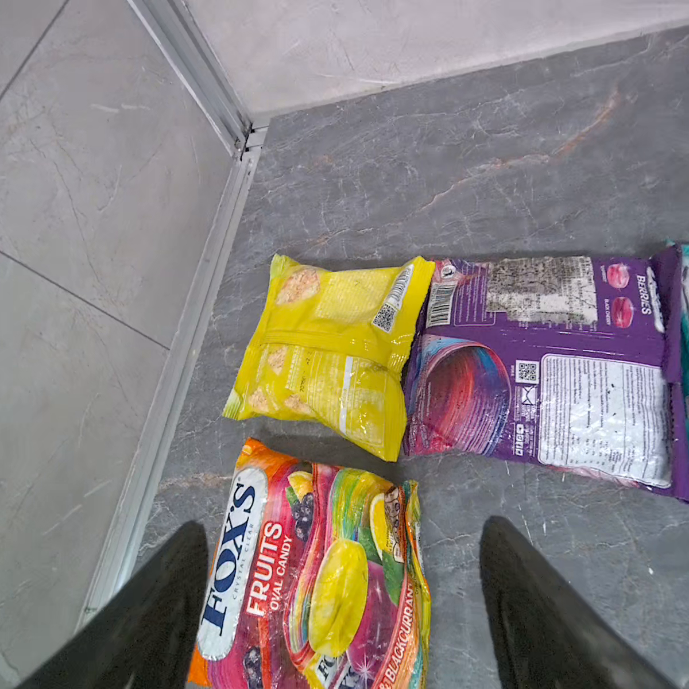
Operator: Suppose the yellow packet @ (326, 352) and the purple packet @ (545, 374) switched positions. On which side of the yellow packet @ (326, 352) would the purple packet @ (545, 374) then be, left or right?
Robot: Left
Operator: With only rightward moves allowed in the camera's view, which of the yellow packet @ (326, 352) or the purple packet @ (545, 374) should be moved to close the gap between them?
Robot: The yellow packet
